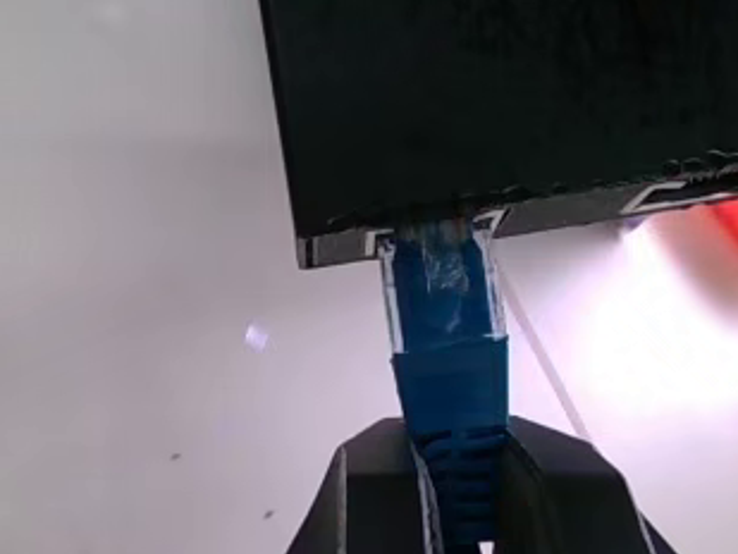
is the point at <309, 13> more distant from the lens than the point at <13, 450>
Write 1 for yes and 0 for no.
0
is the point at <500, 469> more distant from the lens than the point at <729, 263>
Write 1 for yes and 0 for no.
0
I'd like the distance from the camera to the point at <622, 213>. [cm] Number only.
9.6
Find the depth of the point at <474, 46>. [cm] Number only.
8.8
